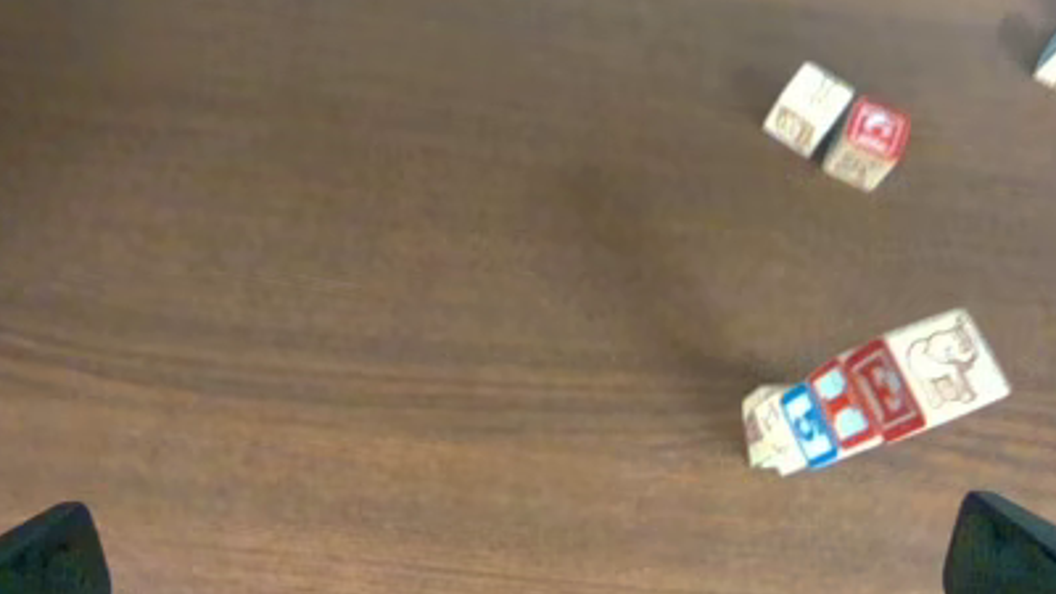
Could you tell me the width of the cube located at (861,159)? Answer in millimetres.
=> Something like 32 mm.
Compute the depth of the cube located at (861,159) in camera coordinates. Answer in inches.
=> About 17.7 in.
